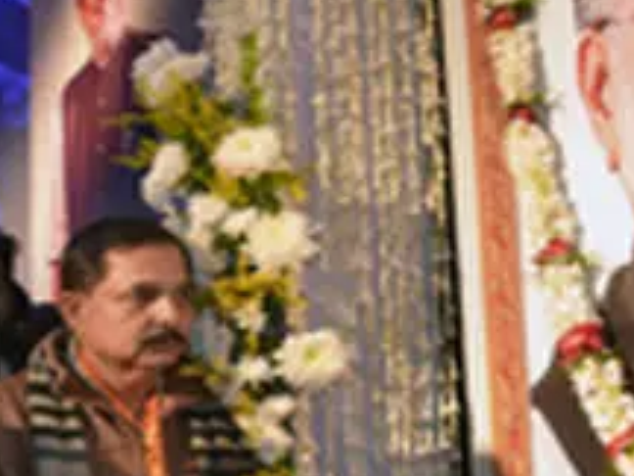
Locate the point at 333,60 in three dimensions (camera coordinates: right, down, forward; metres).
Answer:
(0.05, -0.52, 4.25)

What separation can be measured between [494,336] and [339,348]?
0.52m

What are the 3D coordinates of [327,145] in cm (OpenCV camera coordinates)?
(3, -27, 420)

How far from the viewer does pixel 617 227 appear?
12.2ft

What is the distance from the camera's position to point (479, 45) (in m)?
4.23

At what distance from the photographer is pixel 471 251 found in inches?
169

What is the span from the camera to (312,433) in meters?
4.05

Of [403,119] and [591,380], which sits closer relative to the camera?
[591,380]

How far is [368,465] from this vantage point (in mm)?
4119

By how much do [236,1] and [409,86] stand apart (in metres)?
0.58

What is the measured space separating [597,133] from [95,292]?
4.57 ft

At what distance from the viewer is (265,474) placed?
390 centimetres

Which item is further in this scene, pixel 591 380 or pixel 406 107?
pixel 406 107

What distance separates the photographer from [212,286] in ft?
13.1

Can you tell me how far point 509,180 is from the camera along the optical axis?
415cm

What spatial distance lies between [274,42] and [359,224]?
0.58m

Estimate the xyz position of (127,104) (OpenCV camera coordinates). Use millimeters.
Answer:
(-564, -397, 4277)

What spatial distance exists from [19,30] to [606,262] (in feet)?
6.13

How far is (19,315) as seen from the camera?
4.09m

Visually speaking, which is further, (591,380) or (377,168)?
(377,168)

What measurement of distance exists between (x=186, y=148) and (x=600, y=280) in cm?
120
